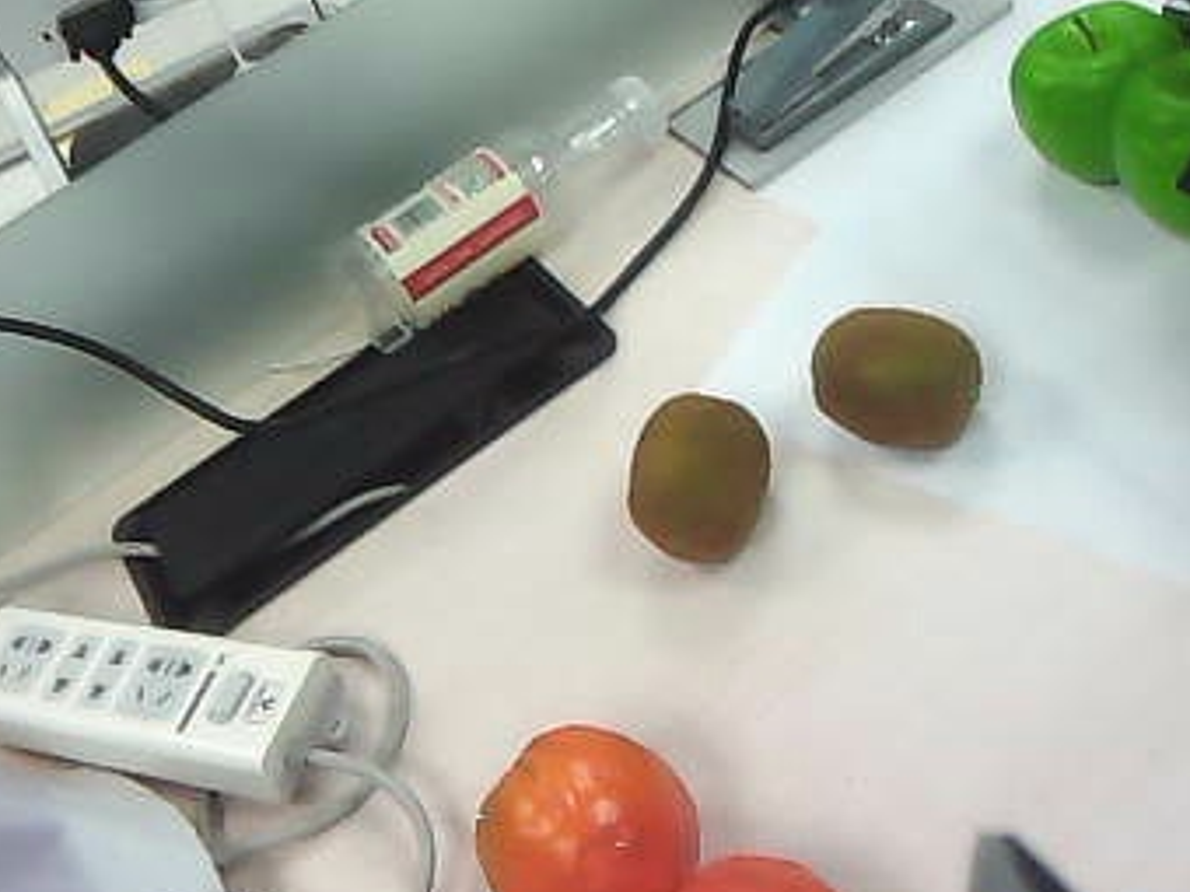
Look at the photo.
the bottle grasp width: 64 mm
the bottle length estimate: 196 mm
camera range to the oranges: 538 mm
more remote of the power strip and the bottle: The bottle
